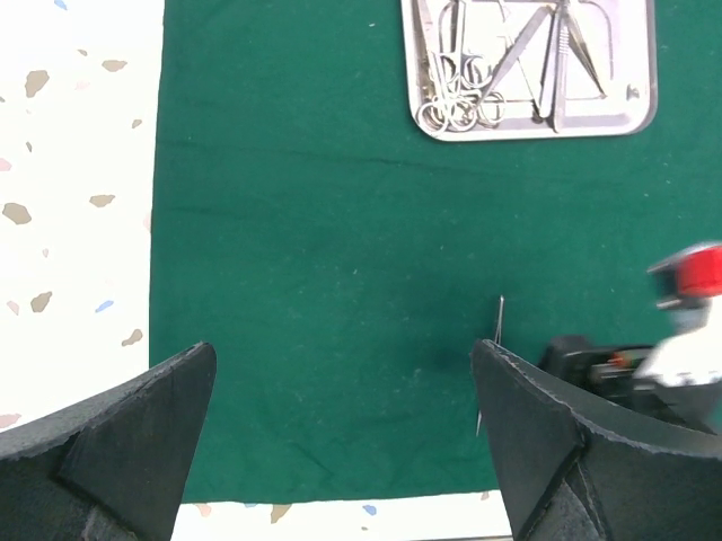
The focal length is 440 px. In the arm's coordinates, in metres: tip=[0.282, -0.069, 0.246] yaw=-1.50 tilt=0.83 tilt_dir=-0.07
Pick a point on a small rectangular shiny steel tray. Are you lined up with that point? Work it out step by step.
Small rectangular shiny steel tray: pixel (600, 92)
Where the gripper would land if lowered straight down: (312, 295)
Offset right in the picture ≈ 0.272 m
Offset up in the picture ≈ 0.191 m
Picture right, in the arm's axes = (cos(yaw), sin(yaw)) = (cos(-1.50), sin(-1.50)) = (0.071, -0.997)
Picture up, in the arm's axes = (-sin(yaw), cos(yaw)) = (0.997, 0.071)
Move = offset right · picture right + offset up · picture up = 0.272 · (0.071, -0.997) + 0.191 · (0.997, 0.071) = (0.210, -0.258) m
Goal = tip + move = (0.282, -0.069) + (0.210, -0.258) = (0.492, -0.327) m
Distance to move = √(0.210² + (-0.258)²) = 0.333 m
Lined up (within 0.02 m)? 0.333 ≥ 0.02, so no
